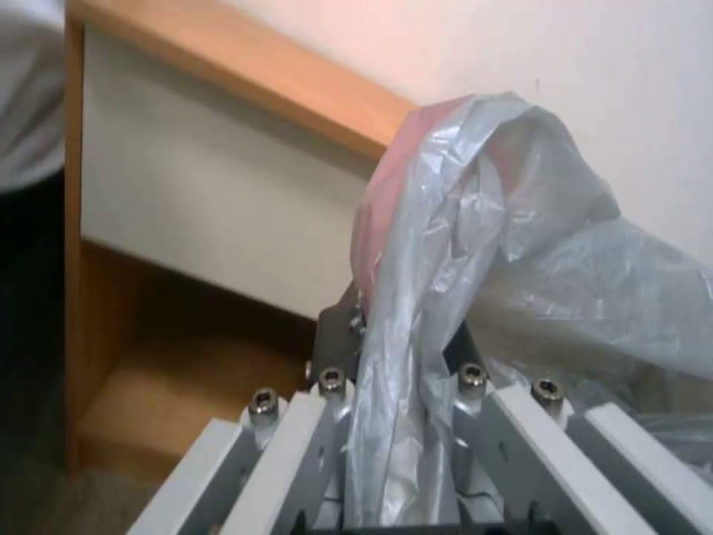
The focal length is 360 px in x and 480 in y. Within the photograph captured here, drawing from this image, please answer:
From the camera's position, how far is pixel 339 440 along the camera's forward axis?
0.315 ft

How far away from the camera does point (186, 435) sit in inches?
18.93

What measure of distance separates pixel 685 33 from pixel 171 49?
0.737 meters

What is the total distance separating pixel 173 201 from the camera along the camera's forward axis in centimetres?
33.5

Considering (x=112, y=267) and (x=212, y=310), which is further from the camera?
(x=212, y=310)

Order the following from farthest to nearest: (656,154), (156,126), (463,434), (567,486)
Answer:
(656,154) → (156,126) → (463,434) → (567,486)

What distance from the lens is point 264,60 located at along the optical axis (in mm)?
349

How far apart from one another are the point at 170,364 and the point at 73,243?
0.232 meters

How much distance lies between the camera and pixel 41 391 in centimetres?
49.6

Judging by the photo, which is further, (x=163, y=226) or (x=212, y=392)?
(x=212, y=392)

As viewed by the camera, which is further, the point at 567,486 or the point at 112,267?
the point at 112,267

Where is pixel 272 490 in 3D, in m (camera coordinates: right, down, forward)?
(-0.016, 0.032, 0.068)

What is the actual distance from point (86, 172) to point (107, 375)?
257 mm

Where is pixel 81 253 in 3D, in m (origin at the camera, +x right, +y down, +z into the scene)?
(-0.274, -0.013, 0.352)

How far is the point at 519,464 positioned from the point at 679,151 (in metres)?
0.789

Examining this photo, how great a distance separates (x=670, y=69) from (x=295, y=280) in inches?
26.06

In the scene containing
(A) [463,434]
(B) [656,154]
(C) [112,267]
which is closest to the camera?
(A) [463,434]

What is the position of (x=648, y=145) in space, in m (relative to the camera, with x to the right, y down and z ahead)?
(0.514, -0.166, 0.631)

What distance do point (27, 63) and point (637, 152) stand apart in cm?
85.1

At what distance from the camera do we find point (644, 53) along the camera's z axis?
57.5 centimetres

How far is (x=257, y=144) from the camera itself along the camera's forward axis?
316 mm

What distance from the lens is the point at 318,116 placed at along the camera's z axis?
288 millimetres

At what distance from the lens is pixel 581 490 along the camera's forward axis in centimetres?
6.5
